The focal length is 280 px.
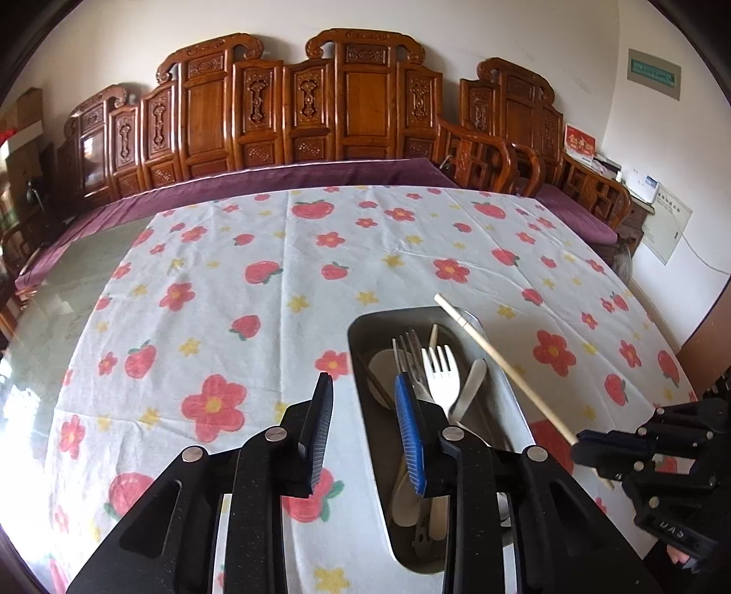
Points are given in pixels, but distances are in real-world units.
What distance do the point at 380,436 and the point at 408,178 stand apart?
3.053 ft

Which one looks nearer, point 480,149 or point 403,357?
point 403,357

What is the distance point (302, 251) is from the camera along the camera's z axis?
1.300 feet

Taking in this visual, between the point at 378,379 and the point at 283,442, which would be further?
the point at 378,379

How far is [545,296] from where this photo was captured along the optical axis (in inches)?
14.32

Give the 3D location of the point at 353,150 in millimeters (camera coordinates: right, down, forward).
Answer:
(-50, -693, 1070)

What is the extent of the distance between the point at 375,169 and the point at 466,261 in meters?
0.752

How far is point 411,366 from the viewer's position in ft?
0.671

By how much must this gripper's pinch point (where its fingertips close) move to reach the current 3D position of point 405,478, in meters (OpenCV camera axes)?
(0.030, 0.089, 0.050)

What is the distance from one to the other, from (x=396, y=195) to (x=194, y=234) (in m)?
0.414

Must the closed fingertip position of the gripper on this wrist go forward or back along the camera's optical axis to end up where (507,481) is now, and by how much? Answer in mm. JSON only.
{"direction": "back", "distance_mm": 66}

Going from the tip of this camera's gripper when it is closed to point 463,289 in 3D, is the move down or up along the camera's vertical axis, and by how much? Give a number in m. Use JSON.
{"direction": "up", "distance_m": 0.064}

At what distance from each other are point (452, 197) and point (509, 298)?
0.334 meters

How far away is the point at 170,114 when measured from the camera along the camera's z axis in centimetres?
78.9

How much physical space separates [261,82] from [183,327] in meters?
1.140

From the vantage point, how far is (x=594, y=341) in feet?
1.002

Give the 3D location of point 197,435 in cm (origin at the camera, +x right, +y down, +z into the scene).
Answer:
(-15.1, 11.2, 20.2)

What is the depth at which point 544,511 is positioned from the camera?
44 millimetres

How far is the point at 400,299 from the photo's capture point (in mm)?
339

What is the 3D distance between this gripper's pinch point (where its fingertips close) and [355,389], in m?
0.066

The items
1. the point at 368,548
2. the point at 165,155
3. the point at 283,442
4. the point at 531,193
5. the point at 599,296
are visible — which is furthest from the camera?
the point at 165,155

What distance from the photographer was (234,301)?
0.320 m

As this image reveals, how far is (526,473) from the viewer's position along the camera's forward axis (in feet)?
0.198

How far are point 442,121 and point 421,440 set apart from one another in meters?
1.295

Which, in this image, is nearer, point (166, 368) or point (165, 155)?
point (166, 368)

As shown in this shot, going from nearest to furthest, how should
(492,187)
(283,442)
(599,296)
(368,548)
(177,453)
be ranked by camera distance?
1. (283,442)
2. (368,548)
3. (177,453)
4. (599,296)
5. (492,187)

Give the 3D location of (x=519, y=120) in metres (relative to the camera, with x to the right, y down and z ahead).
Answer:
(0.802, -0.990, 1.049)
